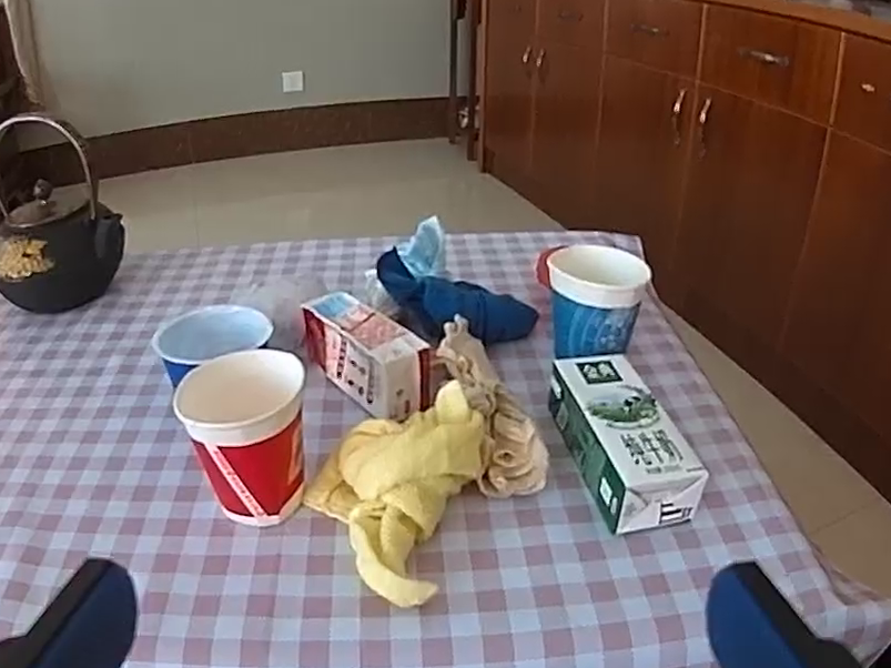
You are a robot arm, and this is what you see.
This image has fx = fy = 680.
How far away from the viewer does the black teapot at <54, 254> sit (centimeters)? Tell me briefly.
The black teapot at <54, 254> is at a depth of 56.2cm.

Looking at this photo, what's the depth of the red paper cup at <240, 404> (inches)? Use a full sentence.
The range from the camera to the red paper cup at <240, 404> is 13.9in.

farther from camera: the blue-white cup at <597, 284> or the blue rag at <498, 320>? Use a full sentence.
Of the blue-white cup at <597, 284> and the blue rag at <498, 320>, the one with the larger depth is the blue rag.

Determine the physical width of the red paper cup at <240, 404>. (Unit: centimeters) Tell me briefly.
Width-wise, the red paper cup at <240, 404> comes in at 6.0cm.

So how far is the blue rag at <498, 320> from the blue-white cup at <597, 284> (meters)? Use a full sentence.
The distance from the blue rag at <498, 320> to the blue-white cup at <597, 284> is 0.098m.

